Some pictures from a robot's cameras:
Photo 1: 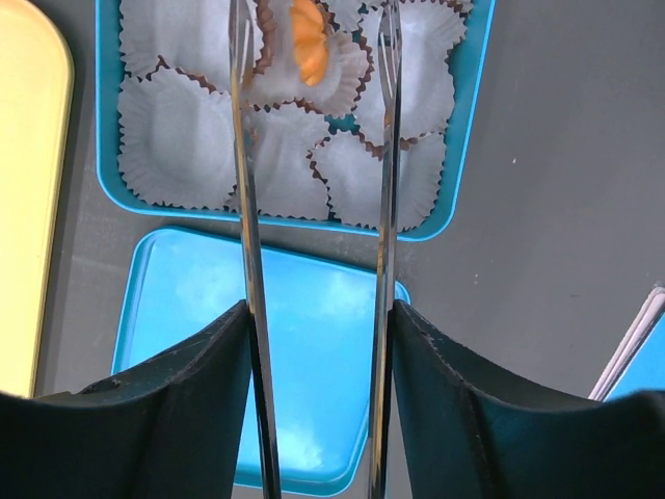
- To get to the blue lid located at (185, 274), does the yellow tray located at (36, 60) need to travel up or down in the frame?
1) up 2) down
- 2
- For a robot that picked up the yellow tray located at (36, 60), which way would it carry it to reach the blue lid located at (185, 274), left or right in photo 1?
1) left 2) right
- 2
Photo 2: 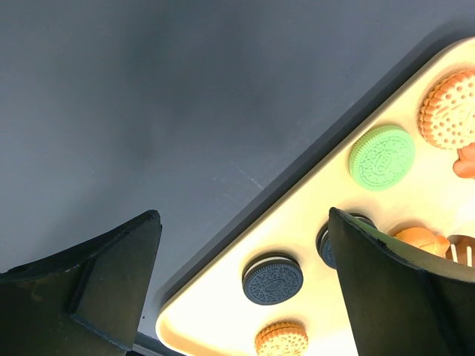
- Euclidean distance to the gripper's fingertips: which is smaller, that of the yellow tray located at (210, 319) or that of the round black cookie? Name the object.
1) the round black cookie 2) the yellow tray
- 1
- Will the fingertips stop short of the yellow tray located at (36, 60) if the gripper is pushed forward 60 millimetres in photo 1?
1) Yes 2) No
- 1
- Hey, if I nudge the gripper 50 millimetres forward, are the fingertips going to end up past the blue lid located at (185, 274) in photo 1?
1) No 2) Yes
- 1
